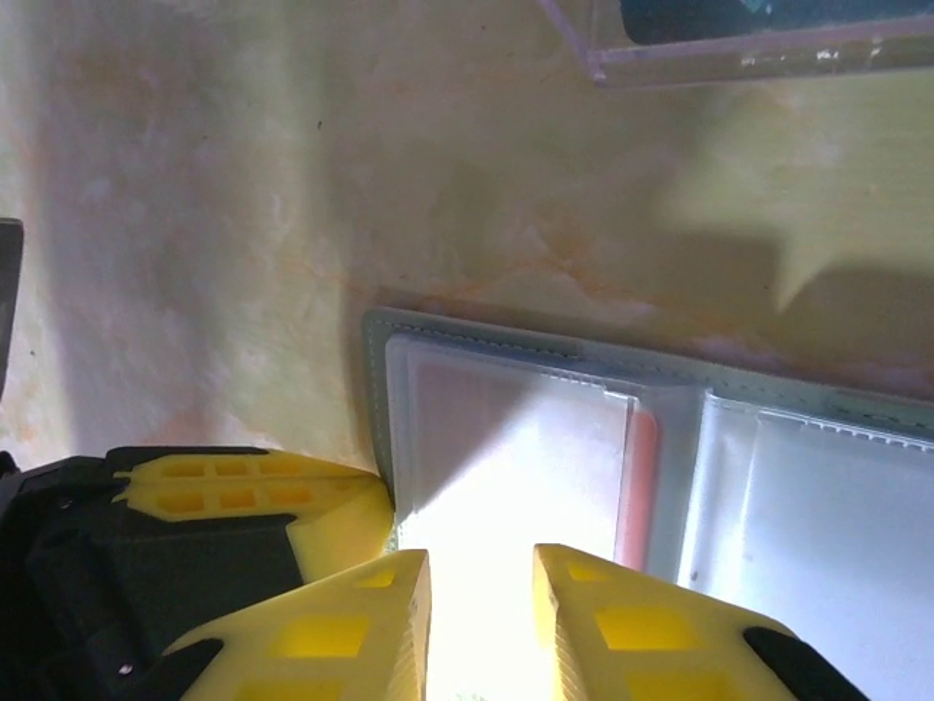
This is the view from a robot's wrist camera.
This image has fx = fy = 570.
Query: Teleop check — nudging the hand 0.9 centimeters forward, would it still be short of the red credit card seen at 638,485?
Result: Yes
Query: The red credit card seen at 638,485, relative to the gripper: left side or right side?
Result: Right
